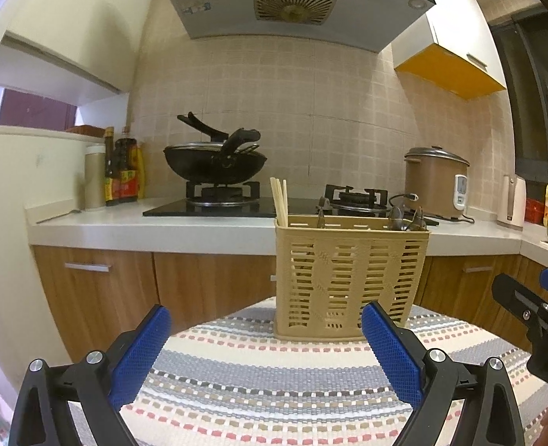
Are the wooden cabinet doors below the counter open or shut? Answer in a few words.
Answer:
They are shut
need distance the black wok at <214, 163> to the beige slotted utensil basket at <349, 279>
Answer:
0.449 m
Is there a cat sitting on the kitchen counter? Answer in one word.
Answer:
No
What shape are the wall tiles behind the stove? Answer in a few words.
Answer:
Square
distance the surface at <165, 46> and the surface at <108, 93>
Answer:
0.343 m
